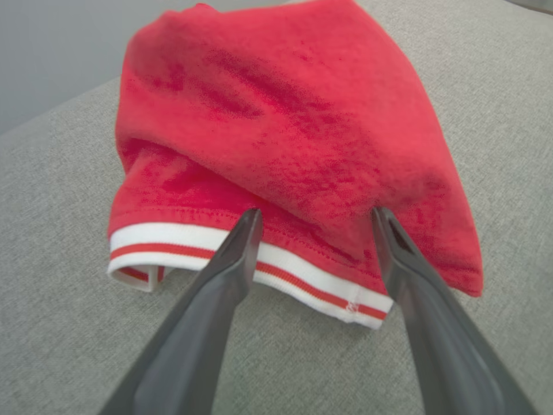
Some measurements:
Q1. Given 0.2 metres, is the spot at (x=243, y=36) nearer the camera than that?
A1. Yep

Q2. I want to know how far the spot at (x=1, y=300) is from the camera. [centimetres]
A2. 15.1

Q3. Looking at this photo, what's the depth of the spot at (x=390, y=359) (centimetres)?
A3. 12.7

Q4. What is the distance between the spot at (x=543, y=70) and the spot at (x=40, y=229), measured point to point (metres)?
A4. 0.436

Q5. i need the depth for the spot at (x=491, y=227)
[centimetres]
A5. 15.8

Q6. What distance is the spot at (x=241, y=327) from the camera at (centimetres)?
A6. 13.7

